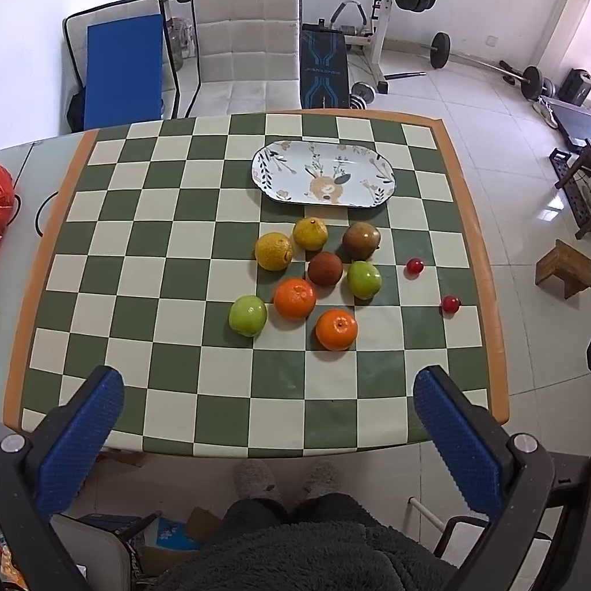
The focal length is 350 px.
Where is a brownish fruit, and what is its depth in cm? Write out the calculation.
Position in the image: (323, 270)
Edges: (308, 266), (342, 272)
Size in the image = √((342 − 308)² + (272 − 266)²) = 35 px
Real size ≈ 5.4 cm
Depth = focal length × real size / size in the image = 350 × 5.4 / 35 = 54.0 cm
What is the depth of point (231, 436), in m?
0.474
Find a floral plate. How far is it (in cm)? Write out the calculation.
Position in the image: (292, 171)
Edges: (251, 168), (394, 178)
Size in the image = √((394 − 251)² + (178 − 168)²) = 143 px
Real size ≈ 28.1 cm
Depth = focal length × real size / size in the image = 350 × 28.1 / 143 = 68.8 cm
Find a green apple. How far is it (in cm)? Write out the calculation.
Position in the image: (247, 314)
Edges: (239, 333), (257, 297)
Size in the image = √((257 − 239)² + (333 − 297)²) = 40 px
Real size ≈ 6.0 cm
Depth = focal length × real size / size in the image = 350 × 6.0 / 40 = 52.5 cm
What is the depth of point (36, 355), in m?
0.520
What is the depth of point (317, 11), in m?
1.911
